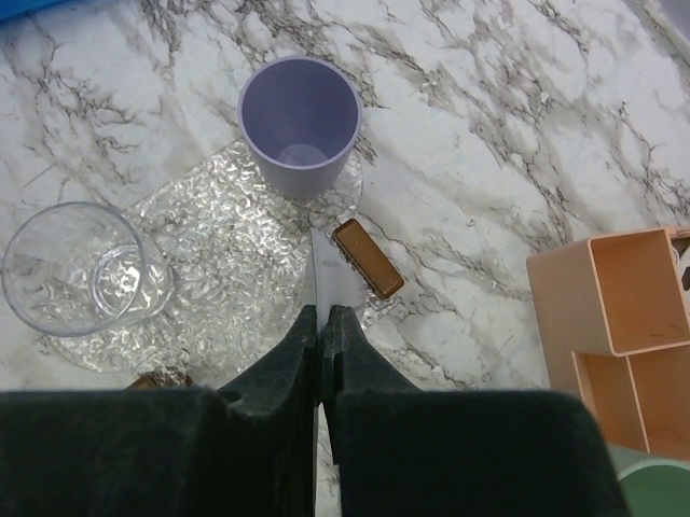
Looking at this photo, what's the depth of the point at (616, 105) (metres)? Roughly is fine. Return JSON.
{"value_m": 0.42}
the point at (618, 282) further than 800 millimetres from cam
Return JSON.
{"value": false}
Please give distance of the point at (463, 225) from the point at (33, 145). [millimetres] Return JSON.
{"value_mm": 376}
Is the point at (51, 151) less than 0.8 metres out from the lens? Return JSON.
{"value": true}
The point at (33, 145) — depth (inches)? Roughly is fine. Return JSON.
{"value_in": 14}
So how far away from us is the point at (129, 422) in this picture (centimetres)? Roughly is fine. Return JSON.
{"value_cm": 3}
